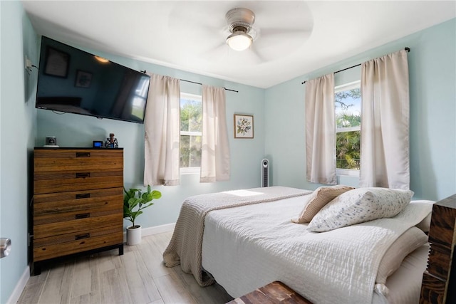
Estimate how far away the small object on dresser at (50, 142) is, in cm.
221.9
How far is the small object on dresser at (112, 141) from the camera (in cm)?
259.2
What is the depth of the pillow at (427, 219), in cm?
125.3
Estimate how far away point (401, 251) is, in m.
0.92
